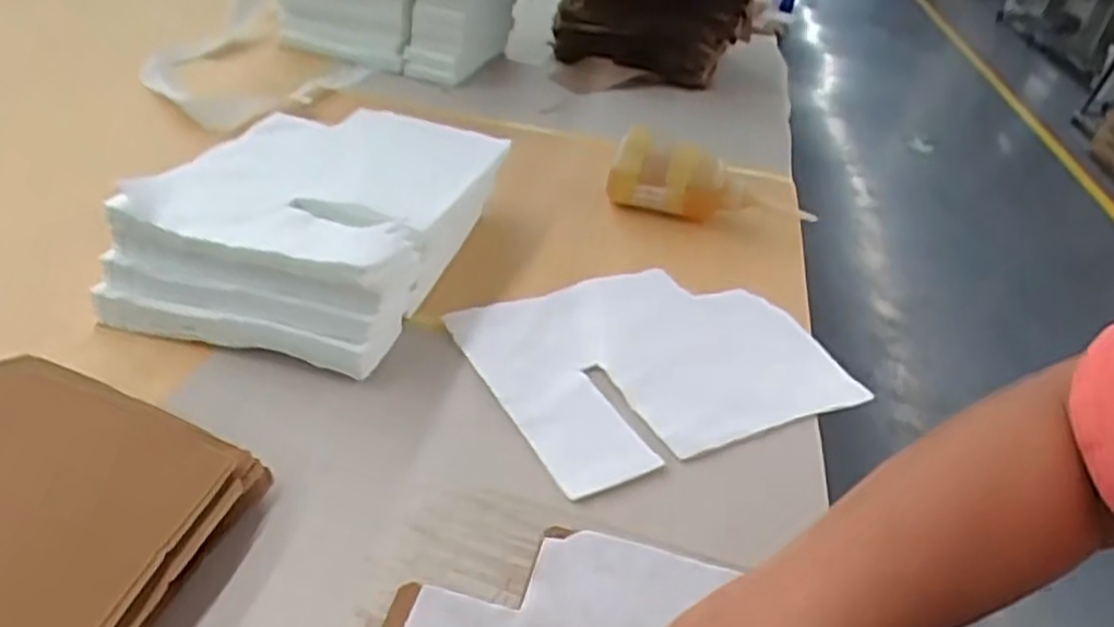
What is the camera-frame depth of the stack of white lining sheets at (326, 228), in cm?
55.6
